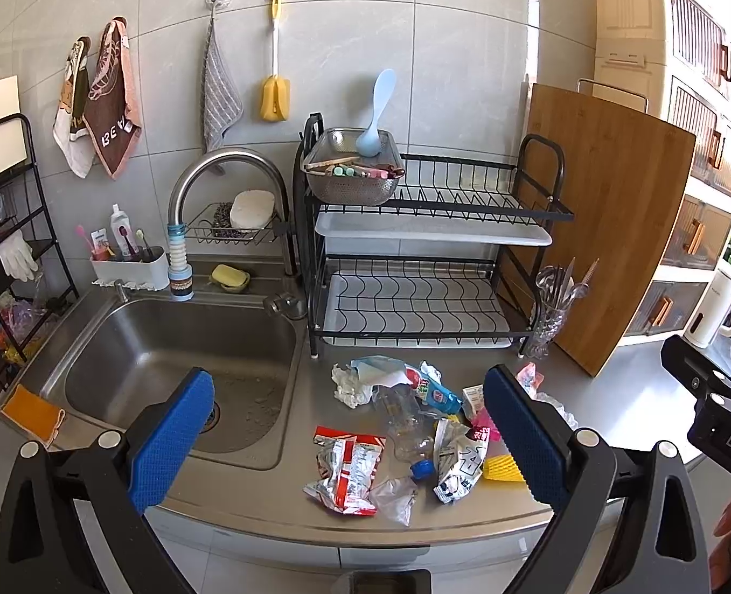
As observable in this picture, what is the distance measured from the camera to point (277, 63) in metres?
0.480

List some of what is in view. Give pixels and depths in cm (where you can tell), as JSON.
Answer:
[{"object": "steel sink", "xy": [178, 360], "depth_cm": 80.2}, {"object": "crushed clear plastic bottle", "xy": [406, 426]}, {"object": "blue packet", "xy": [431, 391], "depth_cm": 47.3}]

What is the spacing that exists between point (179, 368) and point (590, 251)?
1003 mm

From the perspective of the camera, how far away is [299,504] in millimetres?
375

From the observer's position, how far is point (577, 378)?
1.824ft

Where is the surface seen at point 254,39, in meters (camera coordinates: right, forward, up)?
(-0.206, 0.463, 0.486)

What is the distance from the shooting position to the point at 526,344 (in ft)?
1.901

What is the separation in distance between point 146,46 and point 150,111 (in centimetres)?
15.9

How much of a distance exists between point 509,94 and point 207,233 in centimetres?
65.1

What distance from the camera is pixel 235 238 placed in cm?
55.8

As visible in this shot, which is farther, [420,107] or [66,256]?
[66,256]

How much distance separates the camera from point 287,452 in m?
0.439

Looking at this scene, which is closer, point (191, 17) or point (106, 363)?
point (191, 17)

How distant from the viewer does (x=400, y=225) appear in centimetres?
45.5

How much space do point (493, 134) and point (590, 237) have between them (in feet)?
0.919

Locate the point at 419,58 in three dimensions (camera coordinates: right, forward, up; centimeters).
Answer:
(10.6, 49.5, 43.9)

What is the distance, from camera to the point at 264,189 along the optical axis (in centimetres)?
64.4

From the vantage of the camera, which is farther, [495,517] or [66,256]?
[66,256]
